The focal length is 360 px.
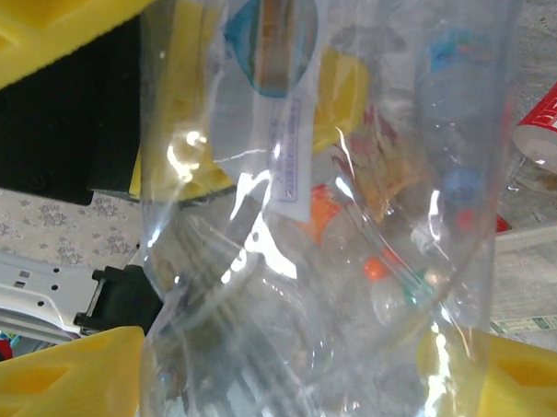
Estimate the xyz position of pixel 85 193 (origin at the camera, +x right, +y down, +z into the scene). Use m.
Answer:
(-0.056, -0.004, 0.103)

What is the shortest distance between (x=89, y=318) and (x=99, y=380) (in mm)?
338

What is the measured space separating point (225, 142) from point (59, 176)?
0.157ft

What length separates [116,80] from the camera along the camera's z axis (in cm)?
10.1

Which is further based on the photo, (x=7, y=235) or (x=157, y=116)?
(x=7, y=235)

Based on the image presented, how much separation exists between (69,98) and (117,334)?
0.06 meters

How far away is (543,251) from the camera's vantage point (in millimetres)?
264

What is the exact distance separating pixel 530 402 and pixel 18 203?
71.4cm

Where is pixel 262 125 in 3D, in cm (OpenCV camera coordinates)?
(-0.4, -1.9, 8.1)

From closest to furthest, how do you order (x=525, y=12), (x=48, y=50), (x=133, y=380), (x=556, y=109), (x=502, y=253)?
(x=48, y=50), (x=133, y=380), (x=556, y=109), (x=502, y=253), (x=525, y=12)

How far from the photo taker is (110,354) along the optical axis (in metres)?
0.08

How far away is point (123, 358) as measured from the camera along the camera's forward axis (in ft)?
0.28

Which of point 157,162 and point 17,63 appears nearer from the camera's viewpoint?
point 17,63

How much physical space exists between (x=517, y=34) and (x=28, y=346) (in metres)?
1.03

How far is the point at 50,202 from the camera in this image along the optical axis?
0.61m

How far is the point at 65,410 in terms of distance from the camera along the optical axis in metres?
0.06

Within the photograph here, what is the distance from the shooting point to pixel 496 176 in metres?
0.30

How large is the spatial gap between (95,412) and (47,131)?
0.223ft

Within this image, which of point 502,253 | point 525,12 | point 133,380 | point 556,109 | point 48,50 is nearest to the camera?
point 48,50

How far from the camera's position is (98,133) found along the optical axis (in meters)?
0.10

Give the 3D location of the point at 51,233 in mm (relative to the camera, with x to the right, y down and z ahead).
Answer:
(-405, 44, 634)

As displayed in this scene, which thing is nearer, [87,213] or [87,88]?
[87,88]

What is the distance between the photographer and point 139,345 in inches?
3.72
